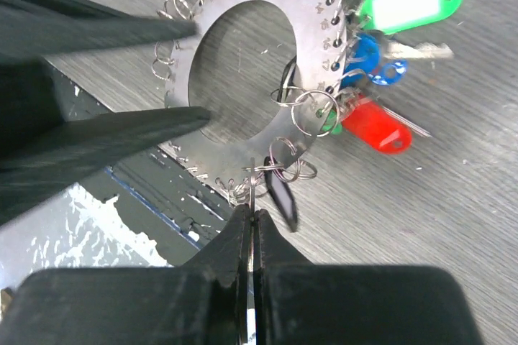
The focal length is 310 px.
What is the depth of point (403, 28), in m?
0.163
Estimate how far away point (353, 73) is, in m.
0.166
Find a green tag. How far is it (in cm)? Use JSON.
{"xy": [396, 16], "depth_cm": 16.0}
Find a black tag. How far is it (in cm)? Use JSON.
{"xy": [278, 188], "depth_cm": 14.8}
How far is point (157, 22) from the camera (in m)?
0.105
